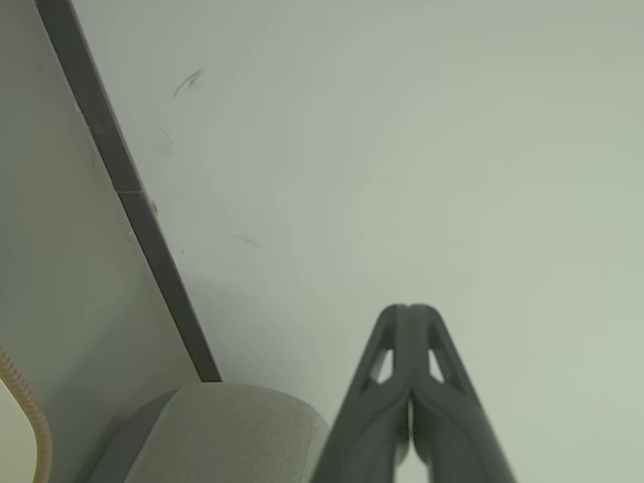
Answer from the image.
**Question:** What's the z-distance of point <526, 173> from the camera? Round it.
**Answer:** 71 centimeters or so.

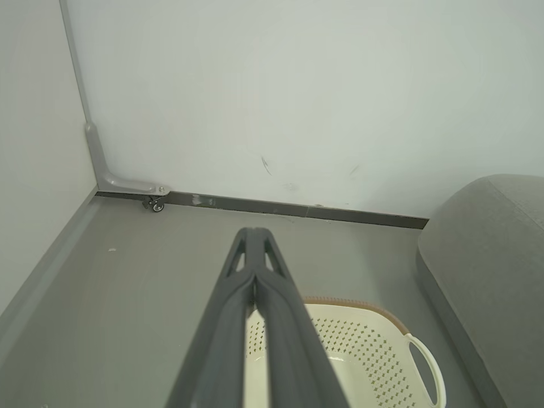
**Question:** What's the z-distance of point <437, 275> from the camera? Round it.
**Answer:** 65 centimeters or so.

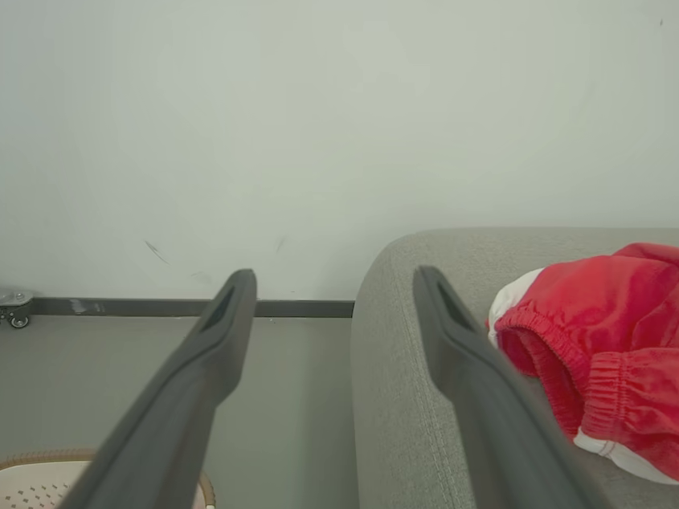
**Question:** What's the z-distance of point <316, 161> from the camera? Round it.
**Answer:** 72 centimeters or so.

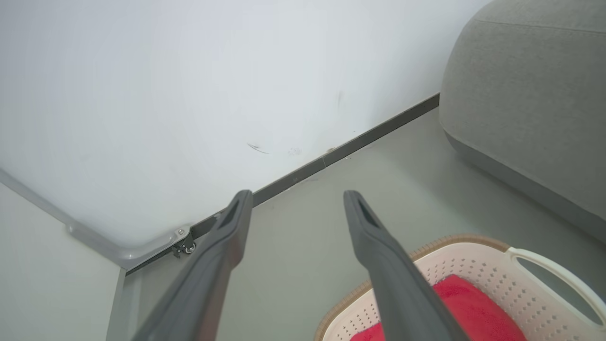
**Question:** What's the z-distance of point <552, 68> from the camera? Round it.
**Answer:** 28 centimeters or so.

